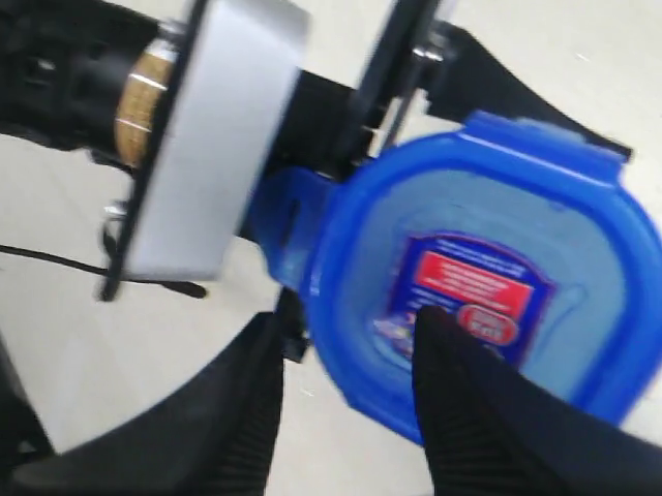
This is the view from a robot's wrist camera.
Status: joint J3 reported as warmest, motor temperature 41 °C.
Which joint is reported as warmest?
Joint J3
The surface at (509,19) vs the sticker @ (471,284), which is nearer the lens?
the sticker @ (471,284)
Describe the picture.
A blurry close-up shows a clear, blue-rimmed lid or container beside dark and silver gripper parts, over a pale surface.
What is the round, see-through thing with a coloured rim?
It looks like a clear plastic lid or container with a blue rim.
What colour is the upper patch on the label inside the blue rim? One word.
Red
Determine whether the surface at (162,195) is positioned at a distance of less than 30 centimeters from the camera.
yes
